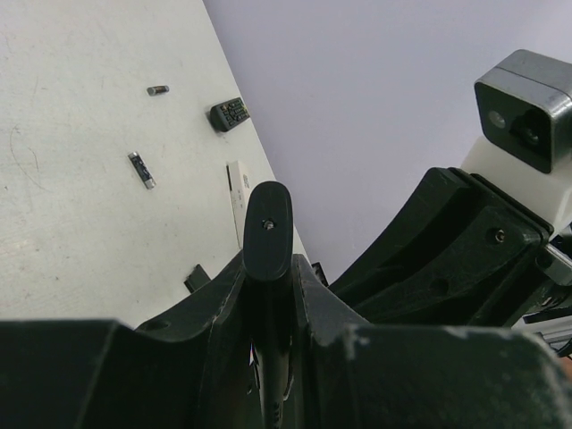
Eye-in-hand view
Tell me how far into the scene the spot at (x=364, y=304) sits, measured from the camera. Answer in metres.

0.173 m

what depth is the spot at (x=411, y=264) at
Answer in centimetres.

18.0 cm

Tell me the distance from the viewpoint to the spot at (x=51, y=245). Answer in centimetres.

26.6 cm

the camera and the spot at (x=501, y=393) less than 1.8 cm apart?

no

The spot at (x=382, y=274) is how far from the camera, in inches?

7.0 in

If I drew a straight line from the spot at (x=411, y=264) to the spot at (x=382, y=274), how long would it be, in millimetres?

17 mm

